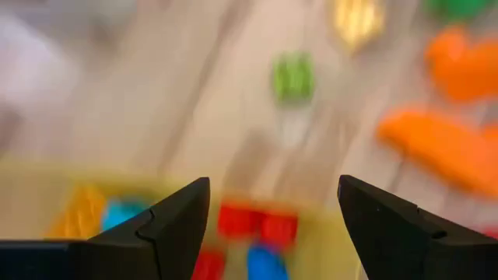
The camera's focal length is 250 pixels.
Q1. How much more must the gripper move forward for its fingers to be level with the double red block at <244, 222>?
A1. 2.2 inches

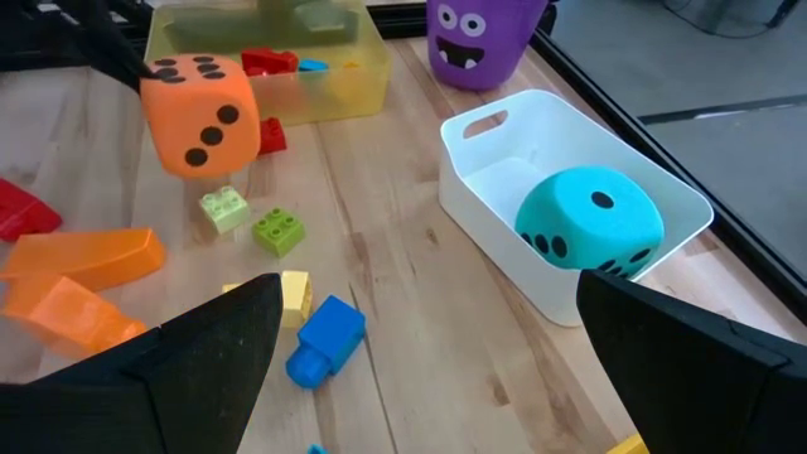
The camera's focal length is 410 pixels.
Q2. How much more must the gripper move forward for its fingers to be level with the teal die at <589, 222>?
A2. 6.9 inches

